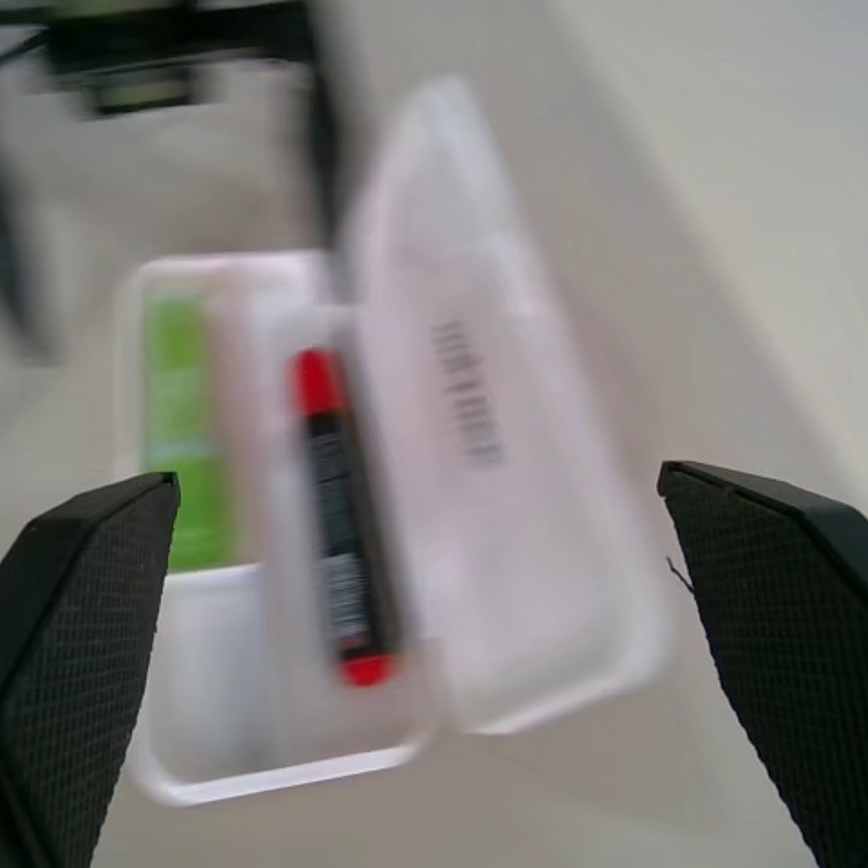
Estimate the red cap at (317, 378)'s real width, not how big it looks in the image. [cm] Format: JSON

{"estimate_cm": 1.6}

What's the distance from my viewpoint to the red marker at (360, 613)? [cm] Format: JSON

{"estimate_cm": 21.4}

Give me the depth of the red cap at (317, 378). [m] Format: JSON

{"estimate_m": 0.258}

